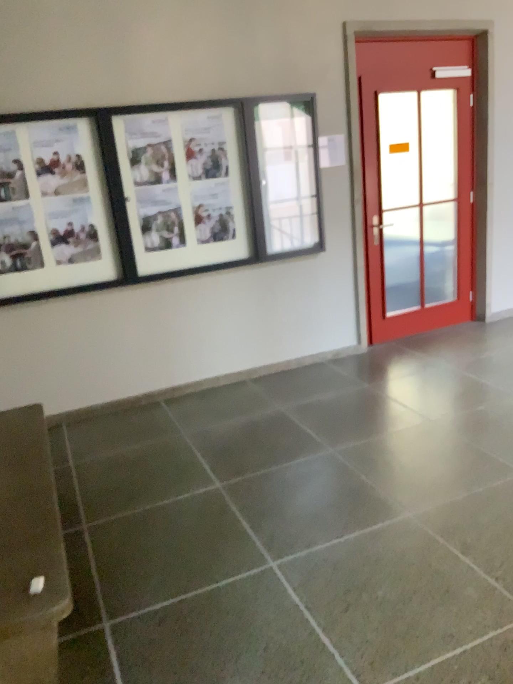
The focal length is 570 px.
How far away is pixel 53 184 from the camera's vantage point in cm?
362

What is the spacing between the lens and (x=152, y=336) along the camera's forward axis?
13.5 feet

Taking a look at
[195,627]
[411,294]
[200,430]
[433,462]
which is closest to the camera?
[195,627]

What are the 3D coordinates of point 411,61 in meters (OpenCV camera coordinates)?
(1.20, -2.10, 4.42)

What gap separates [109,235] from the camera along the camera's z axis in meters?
3.84

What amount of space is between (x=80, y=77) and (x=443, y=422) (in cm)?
304

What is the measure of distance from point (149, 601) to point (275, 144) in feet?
10.2

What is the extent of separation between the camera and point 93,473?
3.17 meters

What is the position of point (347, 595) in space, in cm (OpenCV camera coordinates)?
(34, 97, 213)

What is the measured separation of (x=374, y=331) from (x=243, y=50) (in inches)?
93.7

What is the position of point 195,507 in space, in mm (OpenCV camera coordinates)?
(-293, 841, 2791)

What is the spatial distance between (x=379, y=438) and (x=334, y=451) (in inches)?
11.6

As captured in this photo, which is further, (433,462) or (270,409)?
(270,409)

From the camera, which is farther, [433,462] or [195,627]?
[433,462]

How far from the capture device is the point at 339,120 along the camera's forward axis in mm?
4246

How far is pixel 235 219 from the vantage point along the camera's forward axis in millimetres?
4145

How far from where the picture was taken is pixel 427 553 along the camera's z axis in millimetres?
2318

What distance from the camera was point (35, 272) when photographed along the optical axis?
12.2 ft

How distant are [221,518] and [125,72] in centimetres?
277

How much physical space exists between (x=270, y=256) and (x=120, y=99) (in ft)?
4.83

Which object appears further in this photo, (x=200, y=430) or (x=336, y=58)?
(x=336, y=58)

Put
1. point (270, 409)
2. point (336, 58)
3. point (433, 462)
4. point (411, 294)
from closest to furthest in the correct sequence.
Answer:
point (433, 462) < point (270, 409) < point (336, 58) < point (411, 294)

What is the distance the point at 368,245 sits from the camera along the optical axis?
466cm
